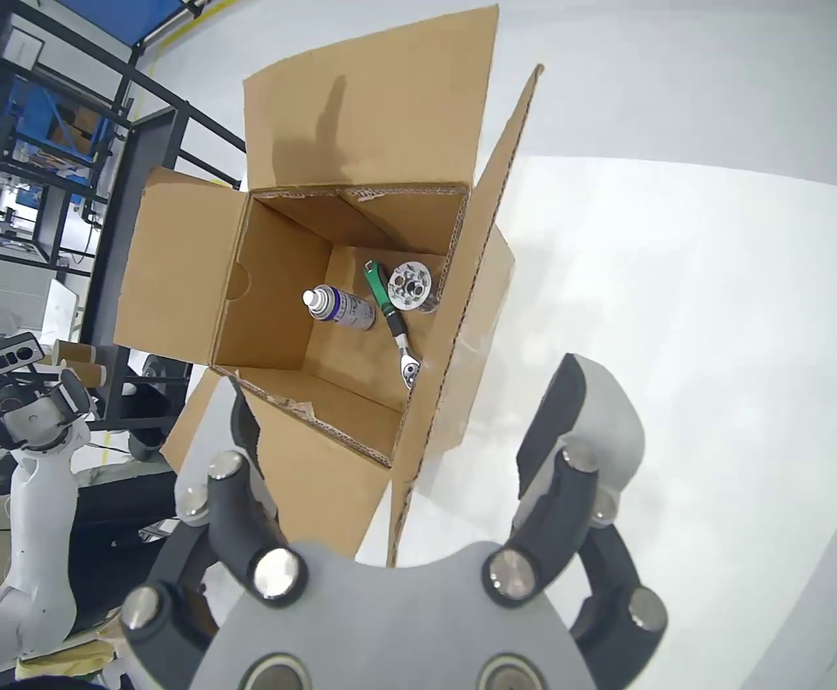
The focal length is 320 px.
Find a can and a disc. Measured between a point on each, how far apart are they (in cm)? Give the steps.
Can: at (341, 307), depth ≈ 39.6 cm
Disc: at (411, 285), depth ≈ 38.4 cm
Difference across the image ≈ 9.1 cm
Depth difference = 39.6 - 38.4 = 1.2 cm
Total distance = √(difference across the image² + depth difference²) = √(9.1² + 1.2²) = 9.2 cm
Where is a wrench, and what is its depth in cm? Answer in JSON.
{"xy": [392, 321], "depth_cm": 42.3}
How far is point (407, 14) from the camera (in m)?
1.31
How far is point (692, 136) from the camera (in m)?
0.78
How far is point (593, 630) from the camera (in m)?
0.06
